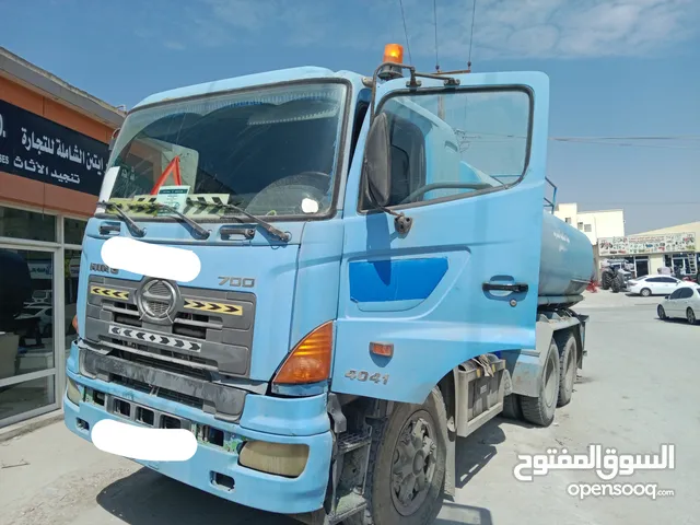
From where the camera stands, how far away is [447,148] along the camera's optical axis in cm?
358

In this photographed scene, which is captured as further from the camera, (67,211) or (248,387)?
(67,211)

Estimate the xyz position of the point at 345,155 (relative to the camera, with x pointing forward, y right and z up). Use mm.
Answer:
(2971, -28, 616)

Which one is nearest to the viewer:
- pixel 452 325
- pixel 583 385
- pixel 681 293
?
pixel 452 325

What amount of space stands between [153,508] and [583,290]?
6955 millimetres

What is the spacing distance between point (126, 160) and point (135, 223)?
0.76 m

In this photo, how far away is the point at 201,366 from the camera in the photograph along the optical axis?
112 inches

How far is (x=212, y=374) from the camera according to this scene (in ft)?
9.32

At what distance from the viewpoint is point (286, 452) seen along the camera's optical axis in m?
2.61

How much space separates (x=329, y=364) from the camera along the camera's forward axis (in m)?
2.81

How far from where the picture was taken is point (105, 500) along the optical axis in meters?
3.95

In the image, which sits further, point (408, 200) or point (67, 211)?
point (67, 211)

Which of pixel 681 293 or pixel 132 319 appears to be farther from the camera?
pixel 681 293

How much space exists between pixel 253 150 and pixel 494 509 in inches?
130

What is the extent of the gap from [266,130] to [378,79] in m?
0.77

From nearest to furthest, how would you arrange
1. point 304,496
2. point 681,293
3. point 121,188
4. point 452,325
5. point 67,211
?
point 304,496 < point 452,325 < point 121,188 < point 67,211 < point 681,293

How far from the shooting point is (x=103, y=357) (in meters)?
3.32

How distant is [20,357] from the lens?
5879 millimetres

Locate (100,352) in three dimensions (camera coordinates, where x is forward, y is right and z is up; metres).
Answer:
(3.37, -1.64, -0.59)

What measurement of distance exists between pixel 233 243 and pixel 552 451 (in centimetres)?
430

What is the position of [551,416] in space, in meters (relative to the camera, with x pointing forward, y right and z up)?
(6.32, 2.48, -1.89)

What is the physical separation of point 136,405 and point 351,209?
1.76 metres

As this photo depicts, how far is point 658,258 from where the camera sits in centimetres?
4759
